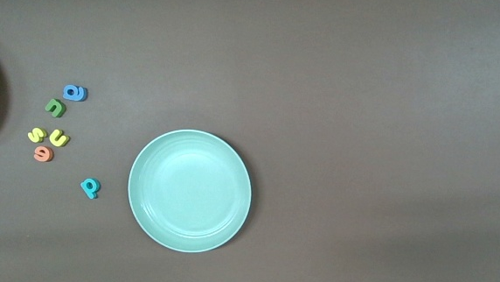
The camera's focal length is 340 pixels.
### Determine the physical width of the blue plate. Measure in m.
0.197 metres

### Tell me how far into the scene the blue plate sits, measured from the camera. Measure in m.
0.551 metres

